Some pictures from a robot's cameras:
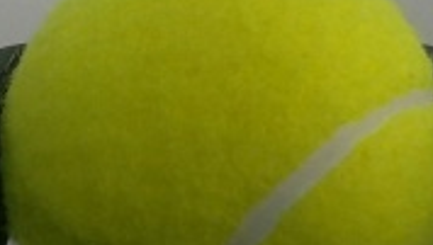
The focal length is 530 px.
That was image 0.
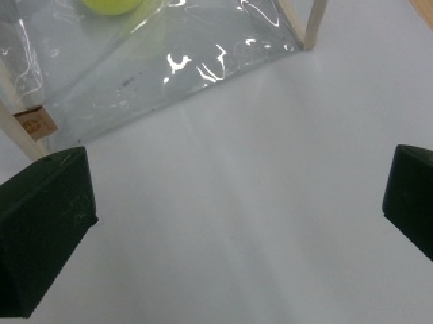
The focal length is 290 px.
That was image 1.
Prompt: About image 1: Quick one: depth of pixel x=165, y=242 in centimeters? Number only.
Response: 21.8

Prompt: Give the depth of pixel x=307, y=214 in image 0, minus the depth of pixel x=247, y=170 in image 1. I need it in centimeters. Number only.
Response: -16.8

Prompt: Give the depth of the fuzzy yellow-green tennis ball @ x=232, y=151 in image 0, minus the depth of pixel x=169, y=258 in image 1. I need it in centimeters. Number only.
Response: -15.1

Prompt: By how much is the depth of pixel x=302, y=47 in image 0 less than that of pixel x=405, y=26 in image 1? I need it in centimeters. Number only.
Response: 19.7

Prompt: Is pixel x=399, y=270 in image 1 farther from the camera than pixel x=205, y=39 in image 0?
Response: Yes.

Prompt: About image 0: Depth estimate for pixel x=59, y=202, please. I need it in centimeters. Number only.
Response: 7.0

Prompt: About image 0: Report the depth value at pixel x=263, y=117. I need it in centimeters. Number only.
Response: 6.5

